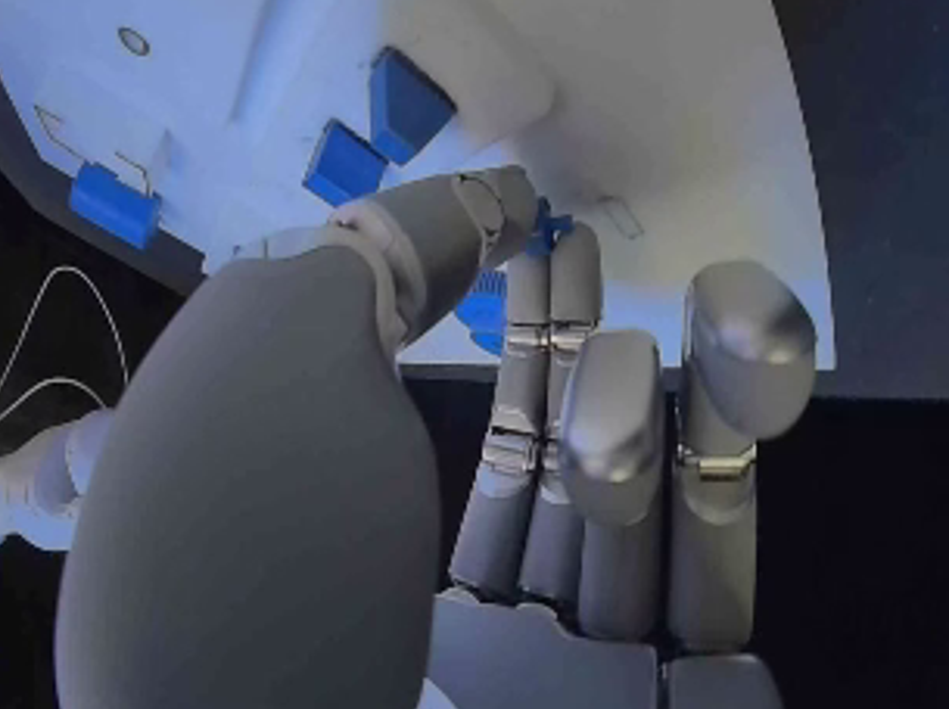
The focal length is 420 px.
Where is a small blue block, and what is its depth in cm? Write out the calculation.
Position in the image: (409, 107)
Endpoints: (371, 81), (428, 139)
Span in pixels = √((428 - 371)² + (139 - 81)²) = 81 px
Real span ≈ 1.8 cm
Distance = focal length · real span / span in pixels = 420 · 1.8 / 81 = 9.3 cm
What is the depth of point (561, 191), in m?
0.128
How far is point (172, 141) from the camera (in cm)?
17.3
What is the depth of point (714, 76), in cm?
7.6
